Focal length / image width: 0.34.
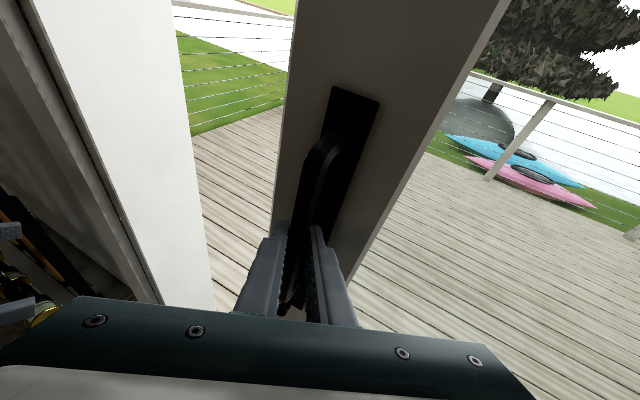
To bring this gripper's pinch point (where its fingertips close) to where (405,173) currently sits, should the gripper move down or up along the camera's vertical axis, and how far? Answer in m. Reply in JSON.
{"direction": "up", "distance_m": 0.050}

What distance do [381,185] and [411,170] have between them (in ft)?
0.081

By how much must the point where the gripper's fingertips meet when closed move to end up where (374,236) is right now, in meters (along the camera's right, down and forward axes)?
(0.071, 0.003, 0.010)

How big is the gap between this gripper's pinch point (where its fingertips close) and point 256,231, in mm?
1327

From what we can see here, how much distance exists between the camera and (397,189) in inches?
7.02

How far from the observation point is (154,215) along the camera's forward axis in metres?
0.458

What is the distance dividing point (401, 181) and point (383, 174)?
1.4 centimetres

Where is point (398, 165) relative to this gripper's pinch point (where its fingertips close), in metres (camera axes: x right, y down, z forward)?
(0.077, -0.056, -0.038)

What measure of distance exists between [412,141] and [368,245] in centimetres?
10.8

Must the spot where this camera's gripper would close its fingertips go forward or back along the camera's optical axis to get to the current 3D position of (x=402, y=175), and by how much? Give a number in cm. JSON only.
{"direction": "back", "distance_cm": 3.5}

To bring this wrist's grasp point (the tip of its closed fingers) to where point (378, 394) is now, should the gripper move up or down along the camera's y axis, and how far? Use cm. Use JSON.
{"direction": "down", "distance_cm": 1.6}

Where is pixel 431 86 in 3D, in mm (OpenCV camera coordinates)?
(65, -66, 135)

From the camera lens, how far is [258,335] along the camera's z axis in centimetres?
6.4

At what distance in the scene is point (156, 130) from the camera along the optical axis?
0.385 meters

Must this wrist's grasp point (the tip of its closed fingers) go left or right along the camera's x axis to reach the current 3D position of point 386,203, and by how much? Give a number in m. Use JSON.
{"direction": "right", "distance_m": 0.074}

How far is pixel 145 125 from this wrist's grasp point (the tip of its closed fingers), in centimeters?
33.5

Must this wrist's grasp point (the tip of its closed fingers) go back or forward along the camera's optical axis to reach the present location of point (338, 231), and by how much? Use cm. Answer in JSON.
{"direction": "forward", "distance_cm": 2.3}

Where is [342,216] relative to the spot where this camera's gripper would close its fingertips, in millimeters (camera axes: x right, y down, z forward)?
(41, -15, 11)

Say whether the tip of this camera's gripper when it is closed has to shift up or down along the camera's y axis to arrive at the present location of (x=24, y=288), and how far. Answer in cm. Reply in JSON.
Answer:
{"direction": "down", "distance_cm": 15.6}

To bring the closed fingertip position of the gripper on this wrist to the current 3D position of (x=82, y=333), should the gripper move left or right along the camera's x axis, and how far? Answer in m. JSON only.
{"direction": "left", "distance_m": 0.035}
